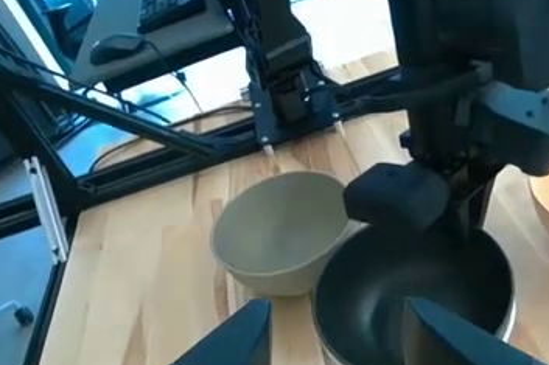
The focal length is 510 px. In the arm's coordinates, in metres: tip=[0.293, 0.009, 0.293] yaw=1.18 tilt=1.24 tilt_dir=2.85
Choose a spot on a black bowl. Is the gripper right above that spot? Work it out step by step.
Black bowl: at (388, 267)
Where the gripper would land: below the picture
Gap right in the picture ≈ 0.004 m
Gap up in the picture ≈ 0.248 m
Picture right, in the arm's axes = (cos(yaw), sin(yaw)) = (cos(1.18), sin(1.18)) = (0.381, 0.925)
Picture up, in the arm's axes = (-sin(yaw), cos(yaw)) = (-0.925, 0.381)
Move = gap right * picture right + gap up * picture up = 0.004 * (0.381, 0.925) + 0.248 * (-0.925, 0.381) = (-0.228, 0.098) m
New position = tip + move = (0.293, 0.009) + (-0.228, 0.098) = (0.065, 0.107) m
Length of the move = sqrt((-0.228)^2 + 0.098^2) = 0.248 m
Lined up (within 0.02 m)? 0.248 >= 0.02, so no
